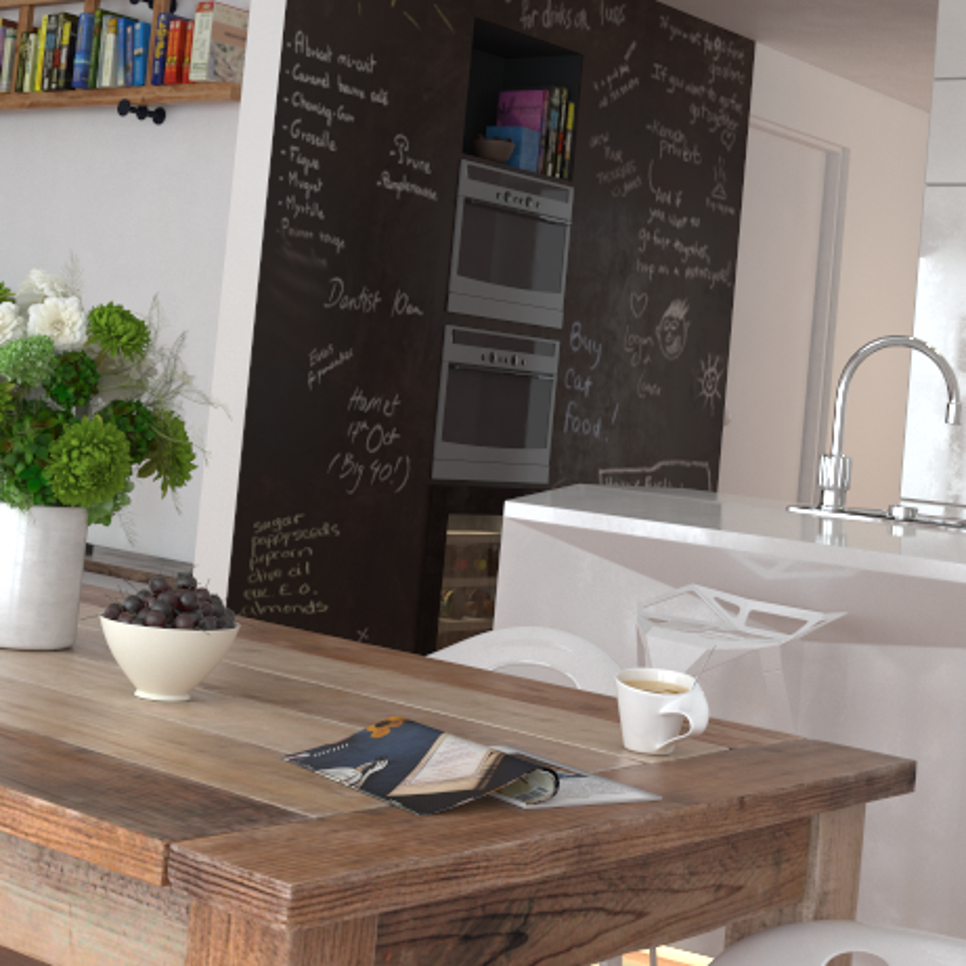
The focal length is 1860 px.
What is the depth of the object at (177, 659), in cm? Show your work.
Opposite edges: (100, 623), (237, 634)
Physical span: about 14.3 cm
Span in pixels = sqrt((237 - 100)^2 + (634 - 623)^2) = 137 px
Distance = focal length * physical span / span in pixels = 1860 * 14.3 / 137 = 194.1 cm
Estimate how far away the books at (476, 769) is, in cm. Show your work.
Opposite edges: (288, 757), (651, 796)
Physical span: about 32.6 cm
Span in pixels = sqrt((651 - 288)^2 + (796 - 757)^2) = 365 px
Distance = focal length * physical span / span in pixels = 1860 * 32.6 / 365 = 166.1 cm
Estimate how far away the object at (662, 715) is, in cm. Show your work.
Opposite edges: (618, 710), (709, 710)
Physical span: about 9.2 cm
Span in pixels = 709 - 618 = 91 px
Distance = focal length * physical span / span in pixels = 1860 * 9.2 / 91 = 188.0 cm
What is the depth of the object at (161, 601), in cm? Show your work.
Opposite edges: (105, 606), (235, 615)
Physical span: about 13.6 cm
Span in pixels = sqrt((235 - 105)^2 + (615 - 606)^2) = 130 px
Distance = focal length * physical span / span in pixels = 1860 * 13.6 / 130 = 194.6 cm
